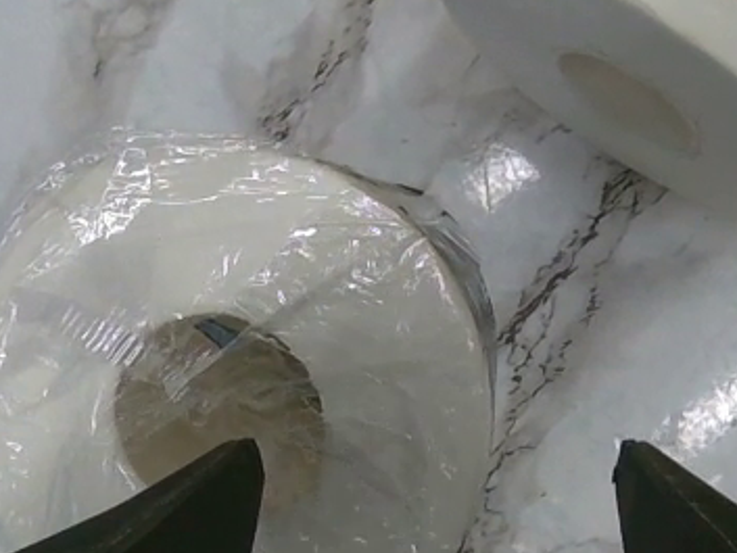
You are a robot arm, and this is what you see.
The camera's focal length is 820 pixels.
larger camera distance the spot at column 372, row 526 or the spot at column 113, row 136:
the spot at column 113, row 136
the spot at column 124, row 201 distance from viewpoint:
5.8 in
the spot at column 105, row 178 z-depth:
5.9 in
the spot at column 3, row 268 depth value:
6.0 in
the spot at column 90, row 512 distance from viewpoint:
6.0 in
